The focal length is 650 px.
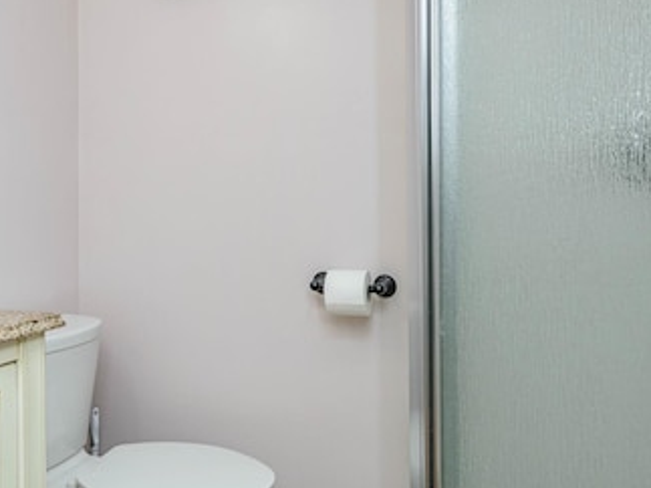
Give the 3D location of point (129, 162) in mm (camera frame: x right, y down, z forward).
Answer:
(-573, -237, 1842)

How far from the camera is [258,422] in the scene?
1.72 meters

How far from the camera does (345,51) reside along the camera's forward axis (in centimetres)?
167

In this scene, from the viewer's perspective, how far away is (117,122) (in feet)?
6.09

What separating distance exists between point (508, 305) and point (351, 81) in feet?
2.65

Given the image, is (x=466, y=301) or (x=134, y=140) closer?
(x=466, y=301)

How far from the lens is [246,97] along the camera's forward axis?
1.74 m

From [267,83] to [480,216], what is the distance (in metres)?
0.83

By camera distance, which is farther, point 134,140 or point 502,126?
point 134,140

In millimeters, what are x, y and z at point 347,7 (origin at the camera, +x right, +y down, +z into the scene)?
(46, -585, 1673)

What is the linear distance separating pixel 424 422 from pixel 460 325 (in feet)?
0.59

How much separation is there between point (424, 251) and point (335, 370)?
63cm

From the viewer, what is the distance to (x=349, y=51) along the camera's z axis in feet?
5.46

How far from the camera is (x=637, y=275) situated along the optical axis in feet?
3.28

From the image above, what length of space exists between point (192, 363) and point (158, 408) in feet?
0.57

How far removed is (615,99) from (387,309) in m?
0.76

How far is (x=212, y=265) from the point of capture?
176 centimetres

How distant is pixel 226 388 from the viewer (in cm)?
175

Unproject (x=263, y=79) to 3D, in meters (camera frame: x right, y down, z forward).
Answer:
(-0.17, -0.43, 1.73)

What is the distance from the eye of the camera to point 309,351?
1.68m

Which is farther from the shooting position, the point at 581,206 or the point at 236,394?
the point at 236,394
